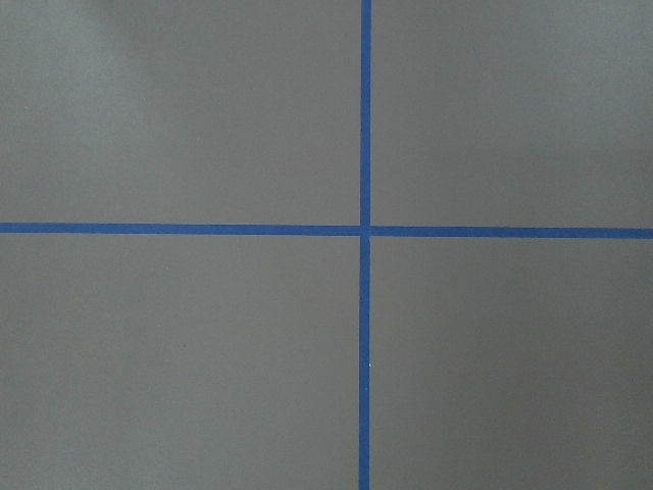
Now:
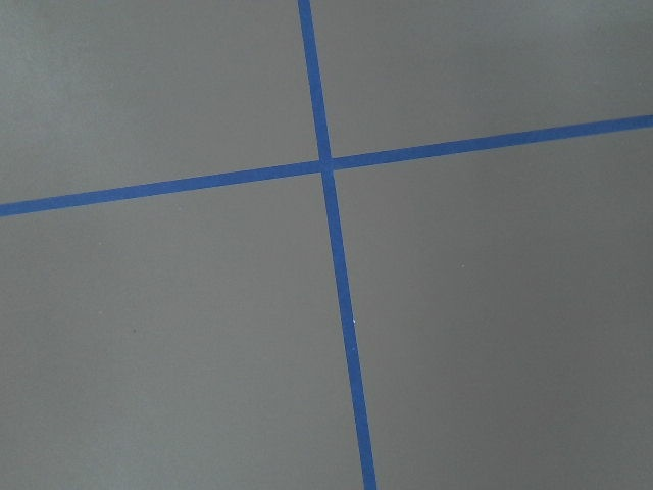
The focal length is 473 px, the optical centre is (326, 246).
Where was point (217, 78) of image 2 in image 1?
[285, 145]
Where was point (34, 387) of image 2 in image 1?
[92, 381]
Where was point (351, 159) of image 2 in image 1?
[386, 229]
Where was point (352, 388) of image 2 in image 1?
[360, 422]
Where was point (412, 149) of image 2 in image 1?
[439, 228]
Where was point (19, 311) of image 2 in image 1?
[90, 315]
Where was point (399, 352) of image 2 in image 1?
[404, 397]
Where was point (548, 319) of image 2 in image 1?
[534, 387]
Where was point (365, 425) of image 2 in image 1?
[367, 455]
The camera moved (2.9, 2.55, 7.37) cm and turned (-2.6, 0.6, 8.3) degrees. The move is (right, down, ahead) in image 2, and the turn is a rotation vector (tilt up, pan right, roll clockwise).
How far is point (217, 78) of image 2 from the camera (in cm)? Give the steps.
Match in image 1: (285, 145)
Lens distortion: small
With the camera's turn undone = (285, 145) rotated by (2.6, -0.6, -8.3) degrees = (264, 130)
Parallax in y = 130 − 78 = 52 px
Pixels from centre = 130 − 246 = -116 px
Depth = (focal length × move down − pixels from centre × move ahead) ÷ parallax = (473 × 2.55 − (-116) × 7.37) ÷ 52 = (1206.15 − (-854.92)) ÷ 52 = 2061.07 ÷ 52 = 39.6 cm
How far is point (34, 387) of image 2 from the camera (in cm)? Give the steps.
Match in image 1: (92, 381)
Lens distortion: small
With the camera's turn undone = (92, 381) rotated by (2.6, -0.6, -8.3) degrees = (109, 391)
Parallax in x = 109 − 34 = 75 px
Pixels from centre = 109 − 326 = -217 px
Depth = (focal length × move right − pixels from centre × move ahead) ÷ parallax = (473 × 2.9 − (-217) × 7.37) ÷ 75 = (1371.7 − (-1599.29)) ÷ 75 = 2970.99 ÷ 75 = 39.6 cm
